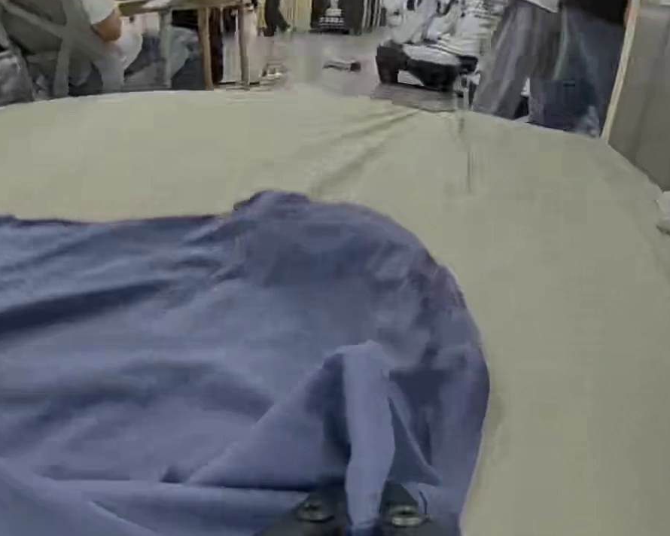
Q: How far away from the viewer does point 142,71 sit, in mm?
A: 1387
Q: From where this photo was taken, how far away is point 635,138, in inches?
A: 27.7
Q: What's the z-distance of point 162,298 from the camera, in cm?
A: 32.6
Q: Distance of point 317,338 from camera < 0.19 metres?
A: no
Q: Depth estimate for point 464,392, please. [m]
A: 0.242
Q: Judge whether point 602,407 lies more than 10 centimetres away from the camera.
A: yes
